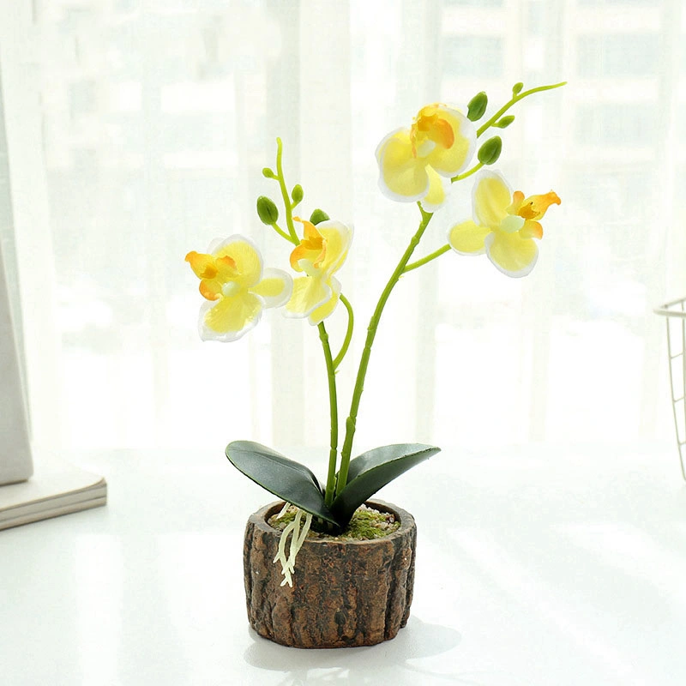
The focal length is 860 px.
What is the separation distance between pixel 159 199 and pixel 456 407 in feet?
2.11

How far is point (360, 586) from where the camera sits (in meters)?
0.57

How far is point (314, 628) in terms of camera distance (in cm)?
58

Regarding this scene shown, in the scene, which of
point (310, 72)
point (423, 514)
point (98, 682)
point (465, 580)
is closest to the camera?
point (98, 682)

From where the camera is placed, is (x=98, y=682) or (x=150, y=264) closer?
(x=98, y=682)

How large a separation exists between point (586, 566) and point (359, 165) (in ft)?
3.03

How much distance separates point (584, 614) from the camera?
64 cm

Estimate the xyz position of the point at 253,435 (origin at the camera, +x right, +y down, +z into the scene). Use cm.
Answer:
(-16, 16, 154)

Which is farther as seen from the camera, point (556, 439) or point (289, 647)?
point (556, 439)

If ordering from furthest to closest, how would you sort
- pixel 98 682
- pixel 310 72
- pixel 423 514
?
pixel 310 72 > pixel 423 514 > pixel 98 682

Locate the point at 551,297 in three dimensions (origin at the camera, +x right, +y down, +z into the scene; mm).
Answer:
(370, -80, 1530)

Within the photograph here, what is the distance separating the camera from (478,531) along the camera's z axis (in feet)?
2.61

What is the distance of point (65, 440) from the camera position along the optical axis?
1.57 metres

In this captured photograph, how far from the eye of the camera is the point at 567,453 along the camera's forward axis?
1.02 metres

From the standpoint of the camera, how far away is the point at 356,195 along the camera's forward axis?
58.7 inches

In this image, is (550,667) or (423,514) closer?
(550,667)

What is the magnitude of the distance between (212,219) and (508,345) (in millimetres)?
575

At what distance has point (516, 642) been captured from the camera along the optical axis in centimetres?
60

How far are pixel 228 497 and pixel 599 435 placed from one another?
940mm

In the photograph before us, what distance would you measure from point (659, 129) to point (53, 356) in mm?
1136

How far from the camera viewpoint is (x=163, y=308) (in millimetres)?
1510

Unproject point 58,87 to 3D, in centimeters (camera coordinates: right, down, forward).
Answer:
(-48, -43, 145)

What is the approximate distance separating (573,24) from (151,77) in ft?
2.35
